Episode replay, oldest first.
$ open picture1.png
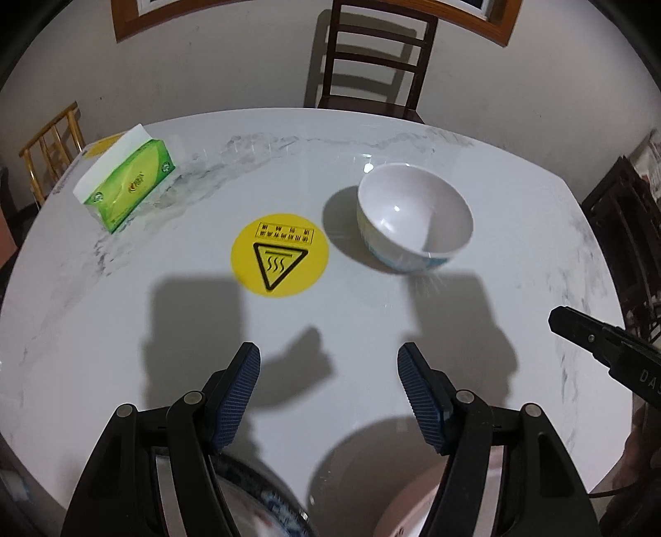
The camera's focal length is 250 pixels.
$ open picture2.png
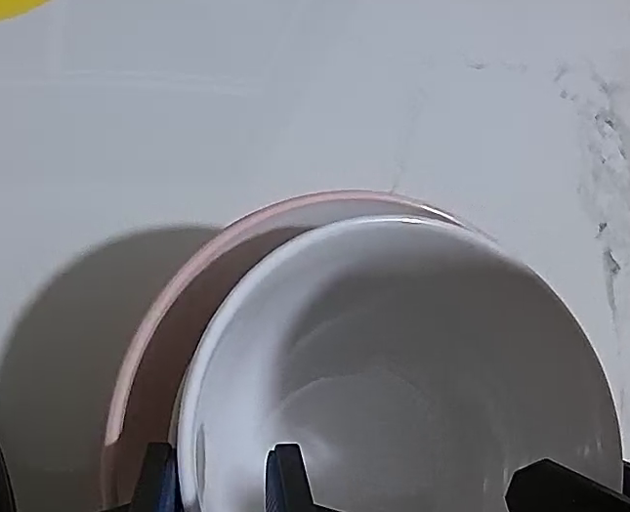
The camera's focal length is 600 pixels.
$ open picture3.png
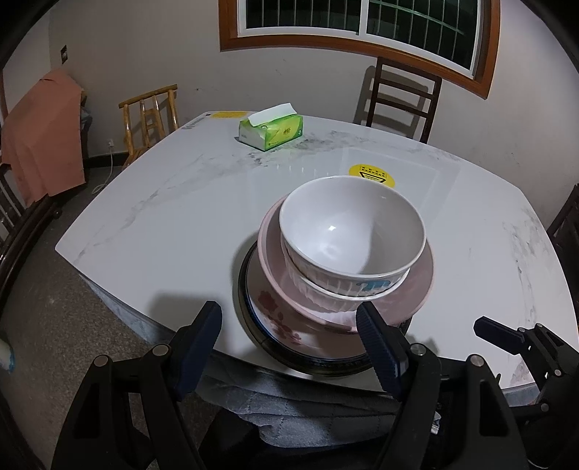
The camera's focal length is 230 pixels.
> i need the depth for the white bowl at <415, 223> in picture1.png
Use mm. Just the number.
281
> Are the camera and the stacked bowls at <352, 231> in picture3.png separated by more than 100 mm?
Yes
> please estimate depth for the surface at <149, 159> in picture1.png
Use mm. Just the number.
246
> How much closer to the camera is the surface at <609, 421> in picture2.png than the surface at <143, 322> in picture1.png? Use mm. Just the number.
60
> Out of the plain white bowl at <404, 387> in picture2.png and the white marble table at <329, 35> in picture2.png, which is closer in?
plain white bowl
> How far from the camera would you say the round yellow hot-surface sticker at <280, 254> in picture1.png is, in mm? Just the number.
248
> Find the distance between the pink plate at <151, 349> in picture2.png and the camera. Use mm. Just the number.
132
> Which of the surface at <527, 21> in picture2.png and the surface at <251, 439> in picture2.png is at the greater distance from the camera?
surface at <527, 21> in picture2.png
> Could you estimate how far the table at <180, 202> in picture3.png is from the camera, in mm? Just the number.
363
